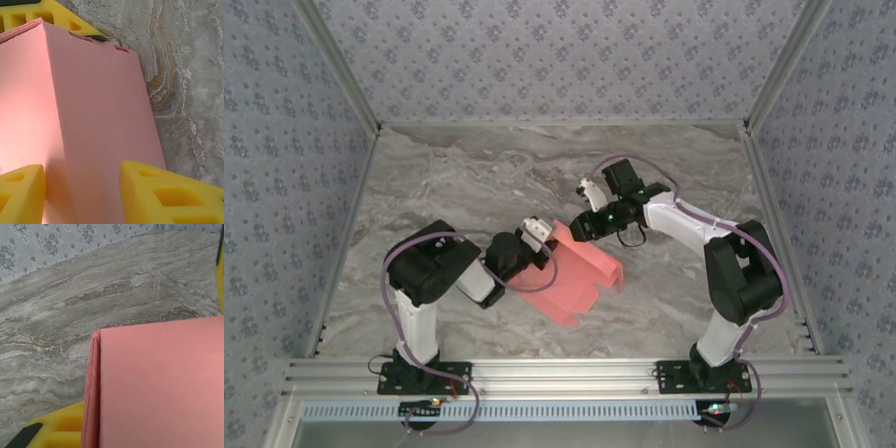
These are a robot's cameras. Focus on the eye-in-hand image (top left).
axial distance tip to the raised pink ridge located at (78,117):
0.015 meters
